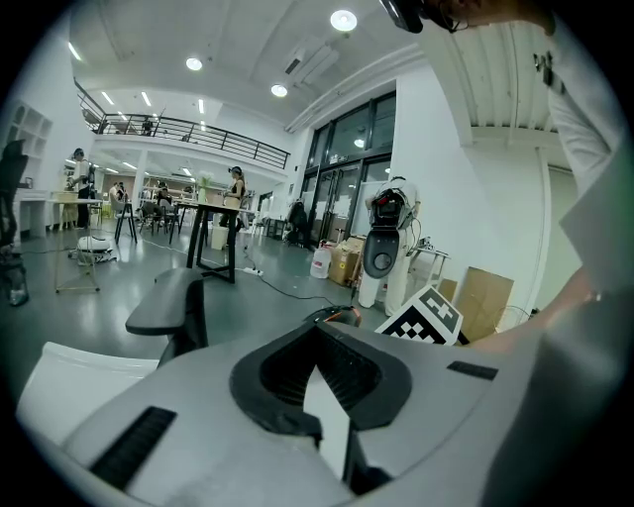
Quick one: depth of pixel (222,334)? Report lengths in feet.
Answer:
2.4
Quick one: depth of pixel (346,200)? Report lengths in feet.
Answer:
11.6
Quick one: depth of pixel (361,252)? Report lengths in feet.
Answer:
7.0
Quick one: depth of pixel (392,244)? Report lengths in feet.
Answer:
3.7
Quick one: depth of pixel (354,253)? Report lengths in feet.
Answer:
6.8
